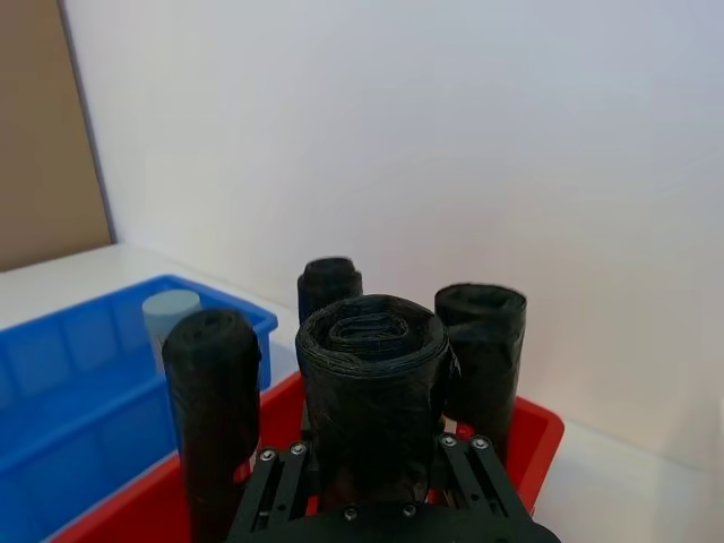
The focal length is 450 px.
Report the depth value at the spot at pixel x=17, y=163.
I'd say 66.5 centimeters.
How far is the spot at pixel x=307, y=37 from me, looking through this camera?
Somewhere near 43.0 centimeters.
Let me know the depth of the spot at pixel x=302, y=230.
The camera is 51.7 centimeters from the spot at pixel x=302, y=230.
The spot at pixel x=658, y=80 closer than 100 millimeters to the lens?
No.
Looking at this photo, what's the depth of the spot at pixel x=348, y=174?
Its depth is about 45.0 centimeters.
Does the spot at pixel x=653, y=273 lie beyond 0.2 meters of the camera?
Yes.
